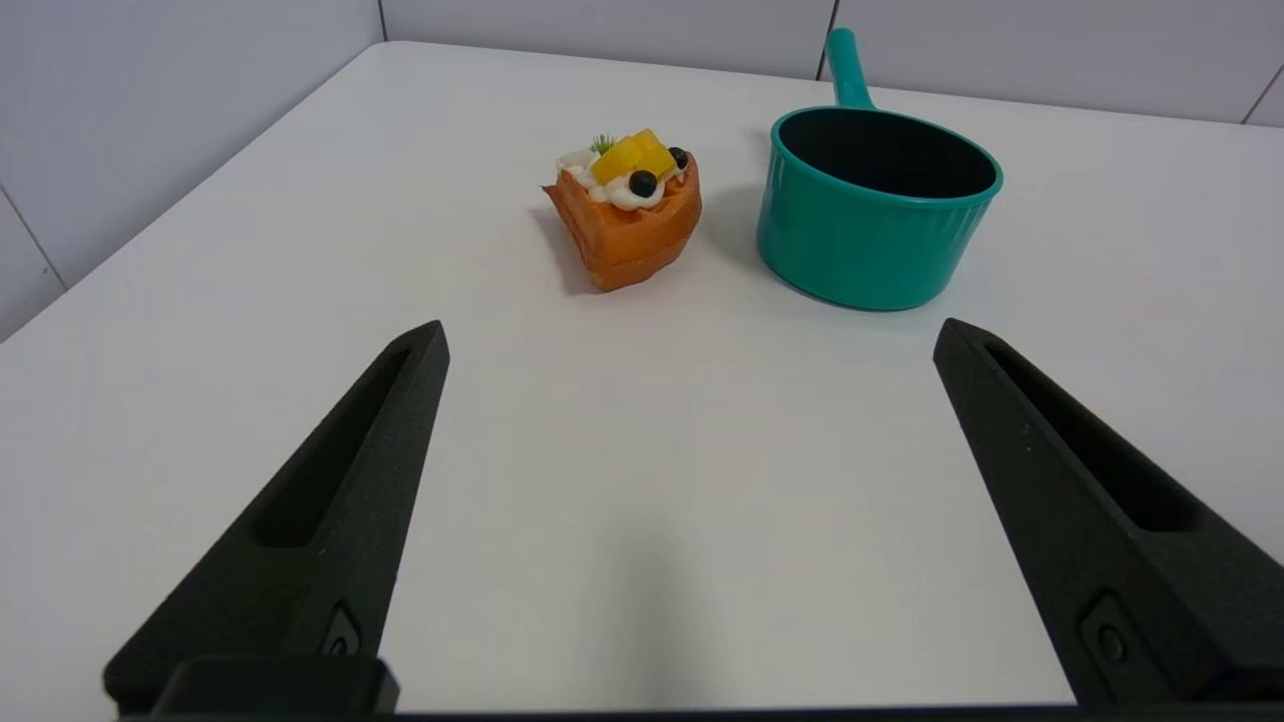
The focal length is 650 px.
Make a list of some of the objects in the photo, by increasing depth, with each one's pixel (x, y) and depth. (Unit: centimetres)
1. teal saucepan: [865, 206], 28.4 cm
2. brown toy pastry: [630, 206], 30.6 cm

